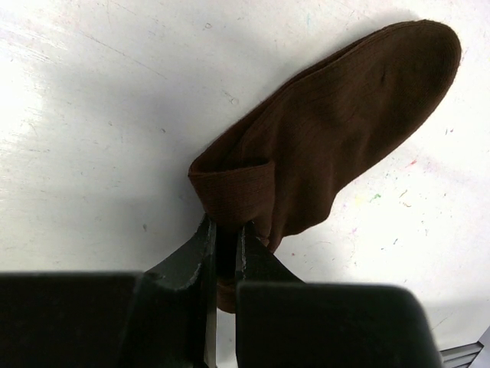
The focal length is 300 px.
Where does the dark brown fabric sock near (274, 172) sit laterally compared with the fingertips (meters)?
right 0.022
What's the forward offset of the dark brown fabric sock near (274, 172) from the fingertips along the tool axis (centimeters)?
2.7
